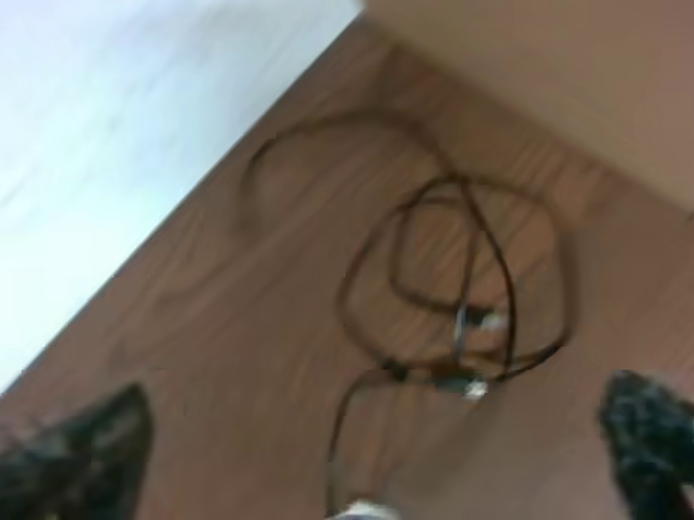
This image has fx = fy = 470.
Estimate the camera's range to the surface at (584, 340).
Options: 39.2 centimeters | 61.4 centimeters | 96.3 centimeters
39.2 centimeters
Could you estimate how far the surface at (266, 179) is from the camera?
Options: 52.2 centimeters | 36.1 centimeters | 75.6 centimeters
52.2 centimeters
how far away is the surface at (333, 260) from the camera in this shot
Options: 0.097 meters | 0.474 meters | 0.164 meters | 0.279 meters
0.474 meters
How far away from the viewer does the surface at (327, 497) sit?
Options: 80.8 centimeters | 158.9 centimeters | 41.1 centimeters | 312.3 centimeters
41.1 centimeters
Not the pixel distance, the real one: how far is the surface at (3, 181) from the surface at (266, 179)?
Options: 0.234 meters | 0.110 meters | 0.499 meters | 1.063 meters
0.234 meters
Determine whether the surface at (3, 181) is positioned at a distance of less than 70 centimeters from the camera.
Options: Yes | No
Yes
